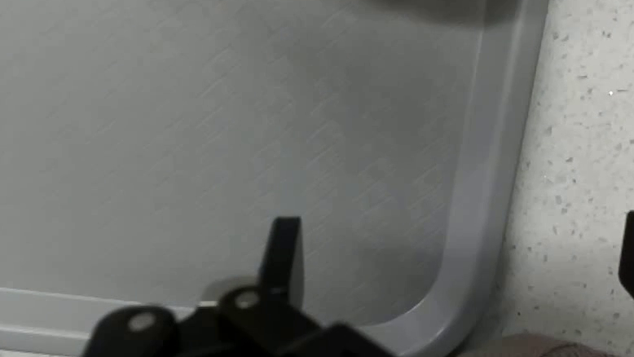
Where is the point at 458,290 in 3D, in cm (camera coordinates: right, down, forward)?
(6.1, 4.8, 25.5)

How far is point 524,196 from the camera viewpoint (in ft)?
0.84

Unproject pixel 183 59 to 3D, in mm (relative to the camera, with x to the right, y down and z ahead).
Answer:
(-54, -49, 246)

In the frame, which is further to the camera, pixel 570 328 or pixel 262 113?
pixel 570 328

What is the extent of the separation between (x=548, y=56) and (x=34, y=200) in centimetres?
22.6

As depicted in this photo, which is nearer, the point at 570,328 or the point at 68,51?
the point at 68,51

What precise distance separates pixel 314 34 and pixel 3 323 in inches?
7.03

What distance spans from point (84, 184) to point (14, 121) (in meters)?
0.04

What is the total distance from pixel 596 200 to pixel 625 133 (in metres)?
0.03

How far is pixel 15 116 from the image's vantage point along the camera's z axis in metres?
0.25

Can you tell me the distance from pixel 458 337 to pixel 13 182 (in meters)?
0.20

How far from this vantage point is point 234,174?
0.839ft

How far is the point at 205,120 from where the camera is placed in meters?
0.25

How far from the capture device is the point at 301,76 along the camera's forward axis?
246 mm

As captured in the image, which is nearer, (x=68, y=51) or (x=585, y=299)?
(x=68, y=51)

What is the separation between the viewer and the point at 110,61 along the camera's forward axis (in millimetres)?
247

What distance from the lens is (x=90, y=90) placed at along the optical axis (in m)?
0.25

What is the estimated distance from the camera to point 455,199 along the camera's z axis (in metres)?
0.25

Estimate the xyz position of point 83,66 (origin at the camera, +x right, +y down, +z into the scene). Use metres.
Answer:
(-0.095, -0.046, 0.248)

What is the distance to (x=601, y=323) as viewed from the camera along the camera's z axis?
0.27 meters

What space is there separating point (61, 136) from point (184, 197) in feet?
0.18
